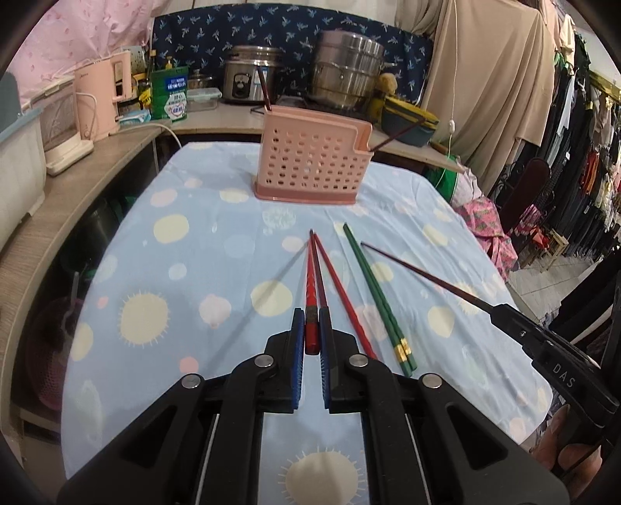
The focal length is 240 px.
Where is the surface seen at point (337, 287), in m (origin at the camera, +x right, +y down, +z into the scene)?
(0.031, 0.042, 0.282)

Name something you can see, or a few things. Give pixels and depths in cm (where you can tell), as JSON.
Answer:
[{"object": "tablecloth", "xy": [194, 241], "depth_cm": 28.5}, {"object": "red chopstick", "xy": [311, 280]}]

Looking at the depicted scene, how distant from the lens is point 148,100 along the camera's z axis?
60.6 centimetres

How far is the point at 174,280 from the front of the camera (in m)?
0.240

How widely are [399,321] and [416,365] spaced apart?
0.060m

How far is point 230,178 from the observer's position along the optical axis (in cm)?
40.4

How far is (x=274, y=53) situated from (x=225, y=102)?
0.286 metres

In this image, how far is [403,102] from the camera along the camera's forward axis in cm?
82.4

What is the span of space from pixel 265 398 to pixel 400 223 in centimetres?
41.1

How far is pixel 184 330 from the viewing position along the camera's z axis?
20.4 centimetres

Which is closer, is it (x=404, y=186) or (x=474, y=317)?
(x=474, y=317)

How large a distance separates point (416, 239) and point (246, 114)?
0.676 m

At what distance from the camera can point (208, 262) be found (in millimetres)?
269

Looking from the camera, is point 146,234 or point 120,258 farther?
point 146,234

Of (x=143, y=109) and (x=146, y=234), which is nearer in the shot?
(x=146, y=234)

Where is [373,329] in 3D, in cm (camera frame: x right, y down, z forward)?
(6.9, 8.6, 25.2)

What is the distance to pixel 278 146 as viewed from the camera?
32.2 cm

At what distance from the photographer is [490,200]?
0.999 m
